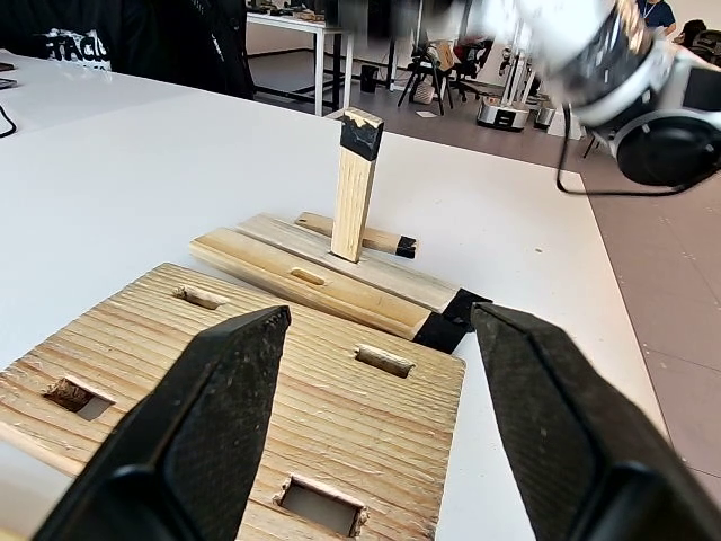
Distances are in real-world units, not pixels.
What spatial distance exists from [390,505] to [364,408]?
4.7 cm

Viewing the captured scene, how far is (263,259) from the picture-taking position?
274 mm

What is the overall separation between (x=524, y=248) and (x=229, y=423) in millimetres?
387

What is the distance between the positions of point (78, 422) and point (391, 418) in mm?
148

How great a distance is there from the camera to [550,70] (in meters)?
0.245

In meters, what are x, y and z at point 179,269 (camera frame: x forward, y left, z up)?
(0.247, 0.138, 0.016)

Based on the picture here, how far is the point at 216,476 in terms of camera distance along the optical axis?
2.46 inches

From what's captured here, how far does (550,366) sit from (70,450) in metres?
0.194

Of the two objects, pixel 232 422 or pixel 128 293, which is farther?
pixel 128 293

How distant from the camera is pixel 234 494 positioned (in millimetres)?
70

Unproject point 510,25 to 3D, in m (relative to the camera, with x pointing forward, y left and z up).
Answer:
(0.227, -0.094, 0.178)

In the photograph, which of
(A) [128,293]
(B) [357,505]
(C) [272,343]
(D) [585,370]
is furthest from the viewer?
(A) [128,293]

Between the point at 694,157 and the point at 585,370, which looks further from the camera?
the point at 694,157

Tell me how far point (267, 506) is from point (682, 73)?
0.365 meters

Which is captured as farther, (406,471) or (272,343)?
(406,471)

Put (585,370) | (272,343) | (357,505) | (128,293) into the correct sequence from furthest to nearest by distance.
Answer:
(128,293)
(357,505)
(272,343)
(585,370)

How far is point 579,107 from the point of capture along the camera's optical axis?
26.1 centimetres

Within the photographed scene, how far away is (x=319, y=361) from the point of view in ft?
0.670

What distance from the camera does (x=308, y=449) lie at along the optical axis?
0.533ft

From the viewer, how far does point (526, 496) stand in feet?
0.229

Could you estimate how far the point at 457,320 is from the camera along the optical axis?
10.23 inches

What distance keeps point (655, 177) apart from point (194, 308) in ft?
1.151

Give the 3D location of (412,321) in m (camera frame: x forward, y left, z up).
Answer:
(0.250, -0.031, -0.022)
